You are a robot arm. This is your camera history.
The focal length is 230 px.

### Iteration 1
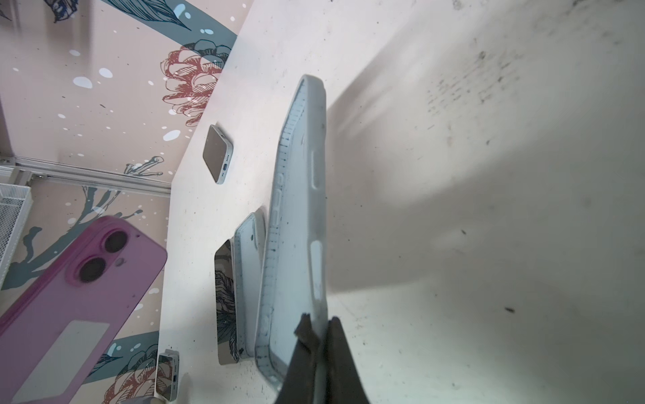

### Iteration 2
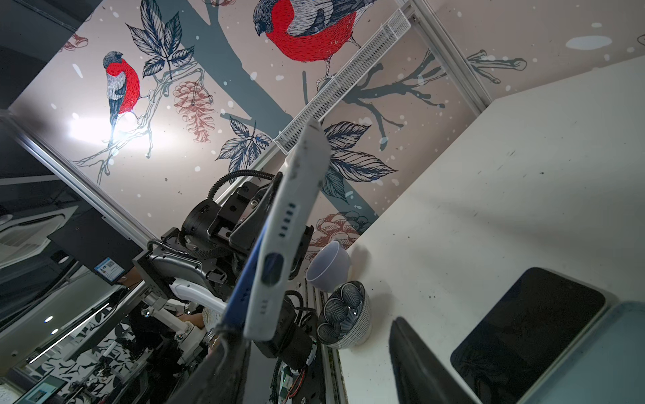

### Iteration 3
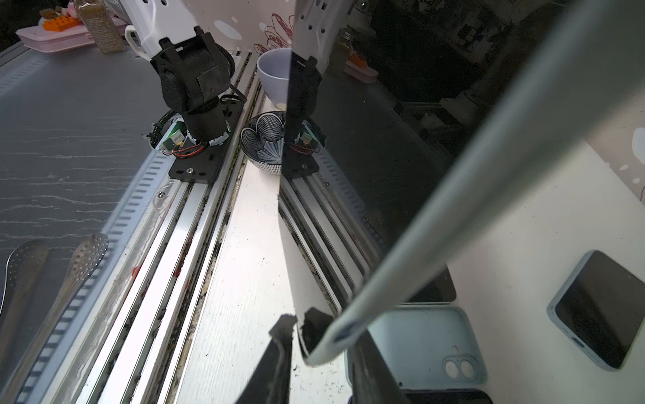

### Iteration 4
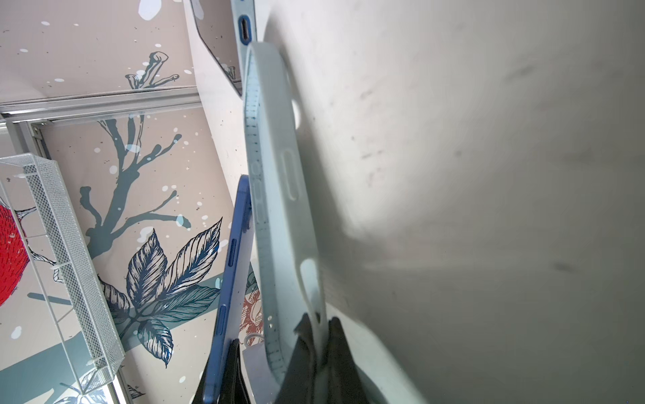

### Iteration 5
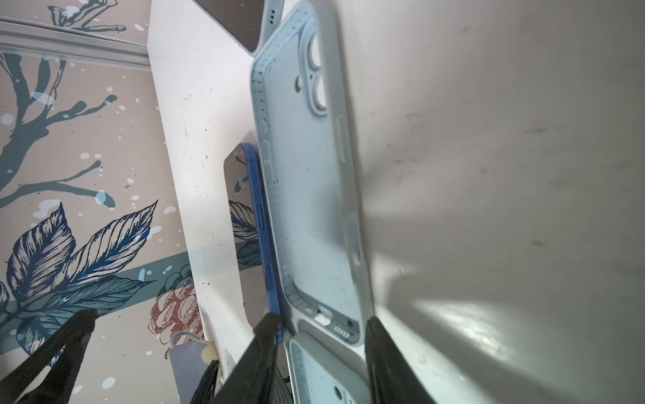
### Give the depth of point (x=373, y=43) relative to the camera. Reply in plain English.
Looks like 8.5 centimeters.

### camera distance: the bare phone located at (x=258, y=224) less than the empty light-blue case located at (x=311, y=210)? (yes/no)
no

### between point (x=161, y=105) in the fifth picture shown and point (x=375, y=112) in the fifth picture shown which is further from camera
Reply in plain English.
The more distant is point (x=161, y=105) in the fifth picture shown.

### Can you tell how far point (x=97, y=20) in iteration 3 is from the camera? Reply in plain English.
49.4 centimeters from the camera.

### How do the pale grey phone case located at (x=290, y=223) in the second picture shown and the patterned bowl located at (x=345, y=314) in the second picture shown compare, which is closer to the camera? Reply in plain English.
The pale grey phone case, by the look of it.

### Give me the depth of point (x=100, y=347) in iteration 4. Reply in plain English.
Point (x=100, y=347) in iteration 4 sits about 50.1 centimeters away.

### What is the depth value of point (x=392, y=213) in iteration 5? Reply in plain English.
I'd say 9.2 centimeters.

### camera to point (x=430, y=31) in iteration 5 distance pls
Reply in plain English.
Approximately 7.0 centimeters.

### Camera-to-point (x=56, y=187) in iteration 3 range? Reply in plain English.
Close to 33.4 centimeters.

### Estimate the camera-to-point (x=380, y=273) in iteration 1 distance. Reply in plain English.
Close to 15.4 centimeters.

